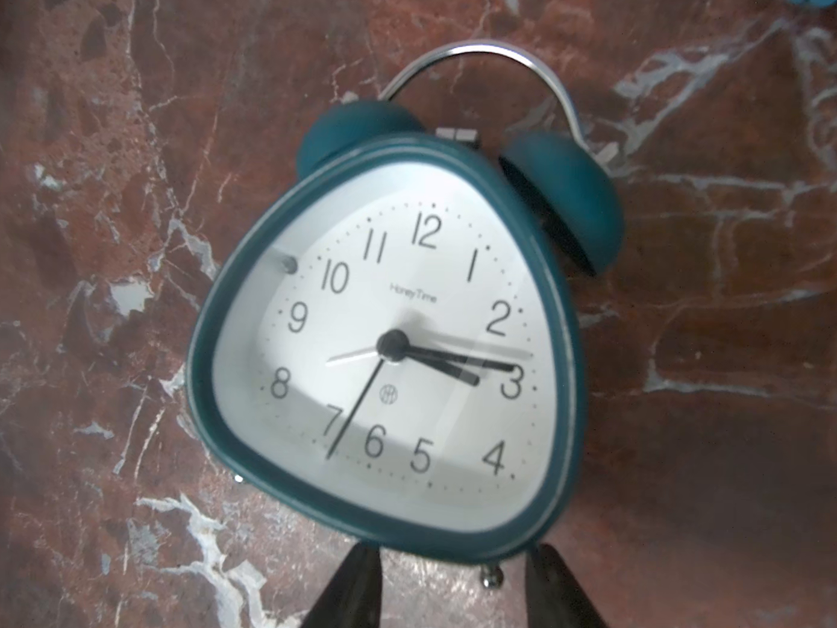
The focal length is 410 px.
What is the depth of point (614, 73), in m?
0.121
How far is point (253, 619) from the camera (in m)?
0.156
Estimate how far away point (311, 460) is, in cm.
8.8
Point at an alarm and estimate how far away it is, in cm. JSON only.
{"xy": [385, 361], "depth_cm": 8.8}
